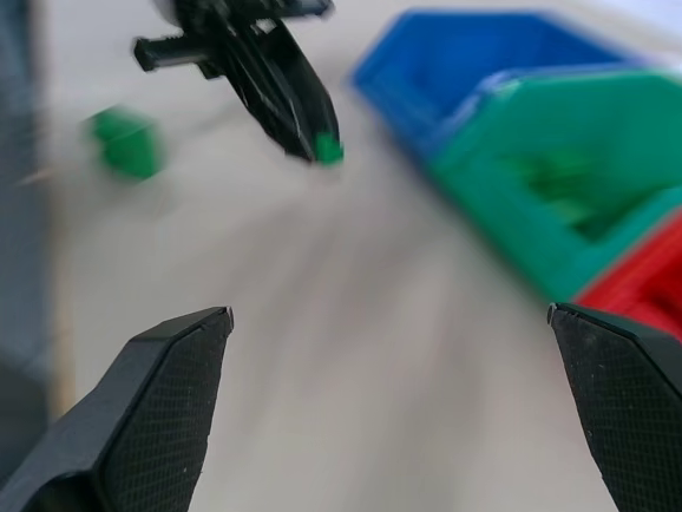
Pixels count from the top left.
(1) What's the z-distance of the loose green block from the camera in mm? Leave out the unit.
Solution: 260
(2) What's the loose green block's width in mm? Leave out the unit.
Solution: 32
